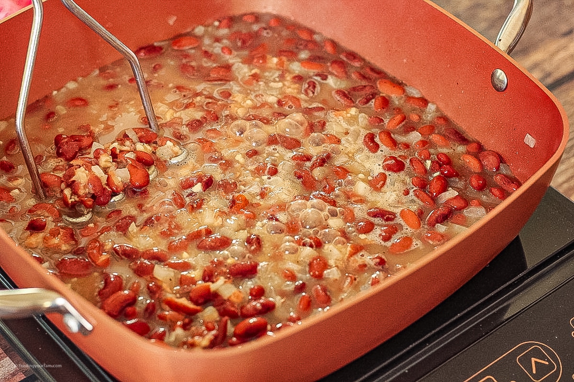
Query: how long is the thing, the red kidney bean located at 182,306
Result: around 1.8 centimetres
